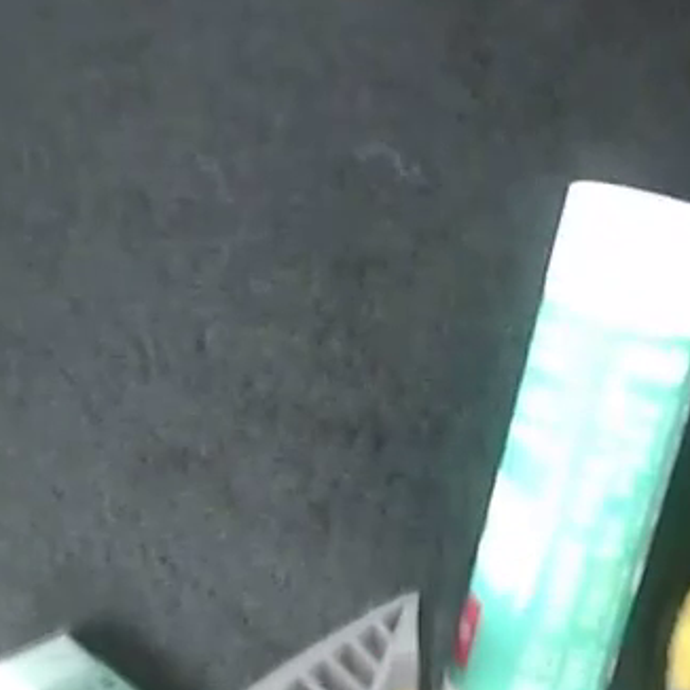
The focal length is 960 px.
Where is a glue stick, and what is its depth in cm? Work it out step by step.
Location: (600, 468)
Opposite edges: (486, 517), (645, 560)
Apparent size = √((645 - 486)² + (560 - 517)²) = 165 px
True size ≈ 2.2 cm
Distance = focal length · true size / apparent size = 960 · 2.2 / 165 = 12.8 cm
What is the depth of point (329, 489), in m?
0.151
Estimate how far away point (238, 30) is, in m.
0.141
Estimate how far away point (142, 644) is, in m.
0.167
